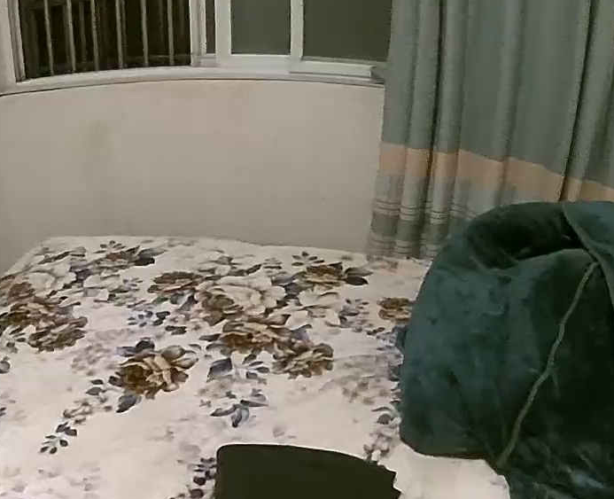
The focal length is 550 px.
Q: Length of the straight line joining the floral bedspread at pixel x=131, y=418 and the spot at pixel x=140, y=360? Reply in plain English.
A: approx 195 mm
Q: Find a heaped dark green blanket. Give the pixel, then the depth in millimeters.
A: x=592, y=383, 944 mm
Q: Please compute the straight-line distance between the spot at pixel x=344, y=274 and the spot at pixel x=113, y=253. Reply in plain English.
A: Just about 724 mm.
